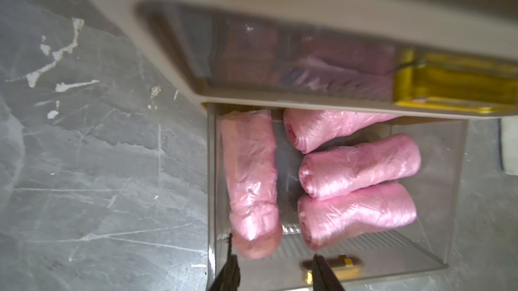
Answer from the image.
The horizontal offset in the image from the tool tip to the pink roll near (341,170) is 5.1 centimeters to the right.
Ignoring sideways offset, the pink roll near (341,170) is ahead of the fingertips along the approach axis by 6.6 centimeters.
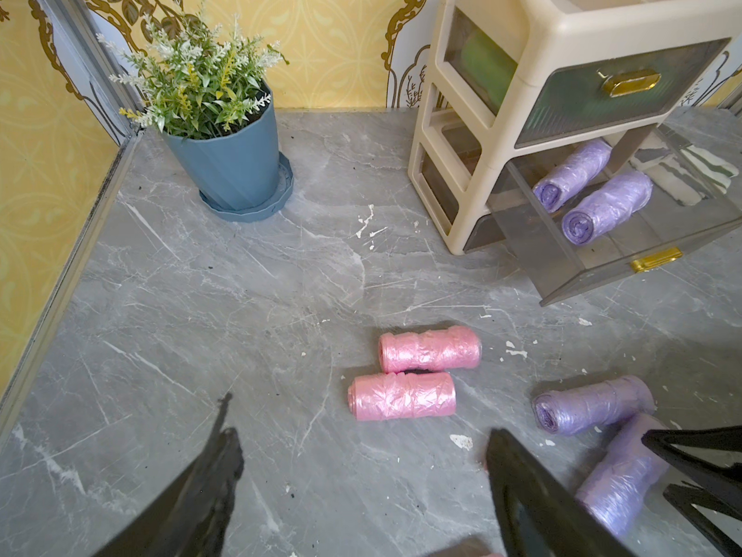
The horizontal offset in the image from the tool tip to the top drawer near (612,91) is 20.2 centimeters to the right.
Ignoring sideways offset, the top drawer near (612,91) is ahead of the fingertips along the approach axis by 22.0 centimeters.
